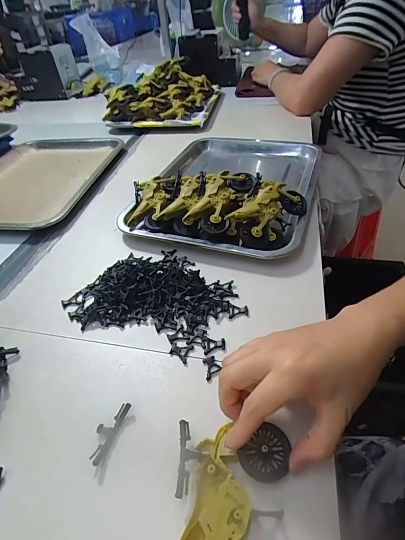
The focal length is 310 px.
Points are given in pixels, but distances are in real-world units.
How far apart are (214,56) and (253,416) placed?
113.2cm

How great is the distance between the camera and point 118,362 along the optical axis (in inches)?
12.10

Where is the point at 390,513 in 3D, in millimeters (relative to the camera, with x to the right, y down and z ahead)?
(201, 261, 333)

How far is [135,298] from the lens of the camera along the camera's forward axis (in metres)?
0.348

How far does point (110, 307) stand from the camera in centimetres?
34.8

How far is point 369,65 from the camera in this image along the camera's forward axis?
0.744 meters

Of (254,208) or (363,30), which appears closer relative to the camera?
(254,208)

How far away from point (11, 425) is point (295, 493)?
0.773ft

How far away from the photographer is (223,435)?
234mm

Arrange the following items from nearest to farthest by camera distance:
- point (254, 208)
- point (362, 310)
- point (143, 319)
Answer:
point (362, 310)
point (143, 319)
point (254, 208)

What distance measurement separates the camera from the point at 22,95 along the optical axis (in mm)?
1140

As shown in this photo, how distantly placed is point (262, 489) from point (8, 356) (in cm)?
26.8

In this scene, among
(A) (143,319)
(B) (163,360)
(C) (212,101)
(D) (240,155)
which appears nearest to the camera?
(B) (163,360)

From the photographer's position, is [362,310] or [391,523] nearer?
[362,310]

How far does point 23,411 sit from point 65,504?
0.308ft

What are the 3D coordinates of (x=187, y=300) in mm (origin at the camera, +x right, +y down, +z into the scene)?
(-17, 34, 344)

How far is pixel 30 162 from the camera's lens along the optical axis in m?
0.688

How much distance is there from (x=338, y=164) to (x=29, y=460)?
0.987 m

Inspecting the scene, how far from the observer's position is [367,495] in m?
0.346

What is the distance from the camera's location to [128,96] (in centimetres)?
82.0

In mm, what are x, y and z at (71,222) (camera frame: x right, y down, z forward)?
(-209, -75, 496)

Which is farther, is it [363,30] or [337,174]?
[337,174]

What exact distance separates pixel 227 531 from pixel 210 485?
0.026 metres
